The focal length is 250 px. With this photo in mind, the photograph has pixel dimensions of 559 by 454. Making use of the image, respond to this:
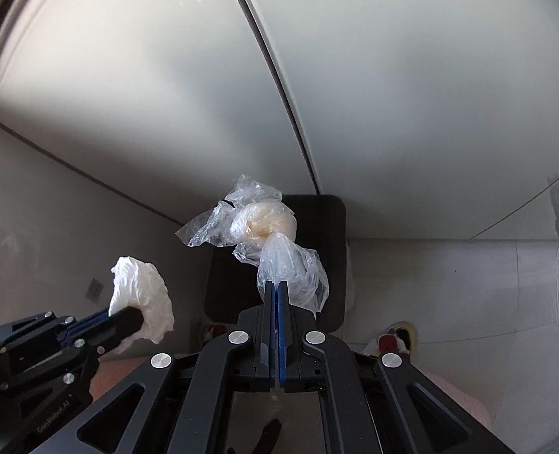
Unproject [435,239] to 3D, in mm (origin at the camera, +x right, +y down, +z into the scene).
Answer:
(433, 33, 581)

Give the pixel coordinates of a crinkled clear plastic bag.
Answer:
(269, 242)

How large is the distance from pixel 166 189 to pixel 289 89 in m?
0.299

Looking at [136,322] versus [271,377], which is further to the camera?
[136,322]

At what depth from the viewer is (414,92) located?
0.143 metres

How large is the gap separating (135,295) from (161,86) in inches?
6.33

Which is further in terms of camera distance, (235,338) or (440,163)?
(440,163)

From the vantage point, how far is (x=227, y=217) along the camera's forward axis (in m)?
0.156

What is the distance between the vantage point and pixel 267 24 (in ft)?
0.356

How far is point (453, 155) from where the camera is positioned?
0.205 m

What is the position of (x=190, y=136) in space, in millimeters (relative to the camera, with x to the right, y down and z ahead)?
(-92, -95, 233)

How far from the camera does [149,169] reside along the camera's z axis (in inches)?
12.29

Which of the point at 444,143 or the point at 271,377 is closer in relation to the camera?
the point at 271,377

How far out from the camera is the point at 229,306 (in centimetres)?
36.6

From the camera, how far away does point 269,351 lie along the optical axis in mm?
75

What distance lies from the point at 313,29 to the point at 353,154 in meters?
0.150

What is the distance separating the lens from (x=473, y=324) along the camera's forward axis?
0.489 metres

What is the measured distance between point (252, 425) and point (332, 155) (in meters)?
0.773
